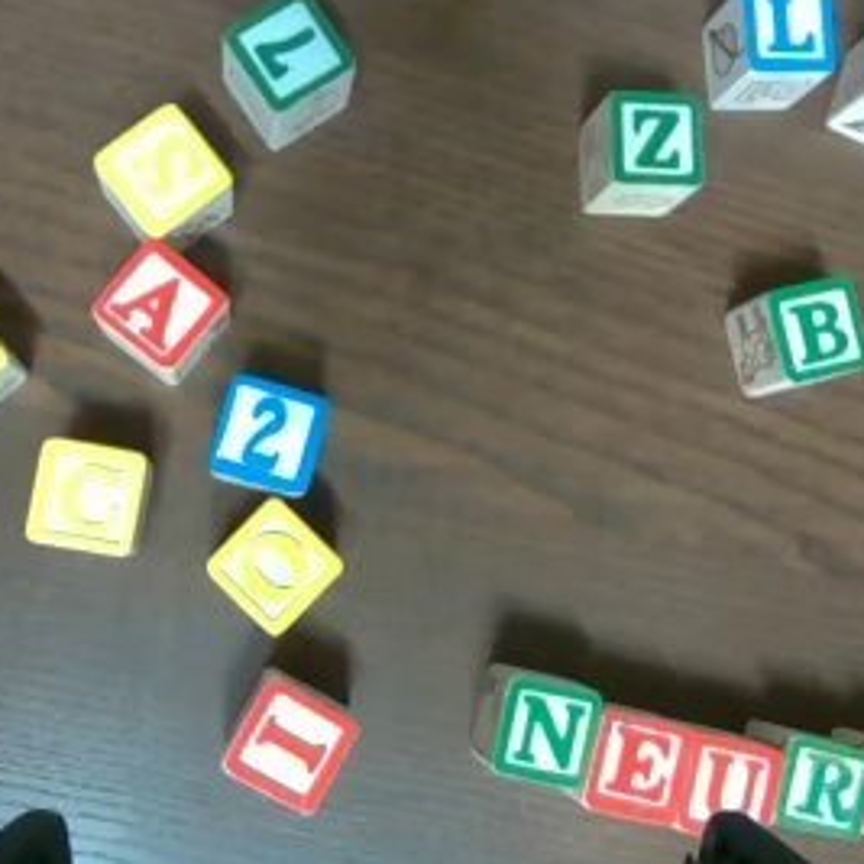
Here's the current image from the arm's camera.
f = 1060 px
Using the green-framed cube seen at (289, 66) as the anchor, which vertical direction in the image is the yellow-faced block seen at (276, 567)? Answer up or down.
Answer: down
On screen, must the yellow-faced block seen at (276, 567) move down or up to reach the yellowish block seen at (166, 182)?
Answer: up
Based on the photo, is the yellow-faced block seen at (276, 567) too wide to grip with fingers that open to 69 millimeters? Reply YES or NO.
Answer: NO
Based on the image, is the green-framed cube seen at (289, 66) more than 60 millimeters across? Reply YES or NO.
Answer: NO
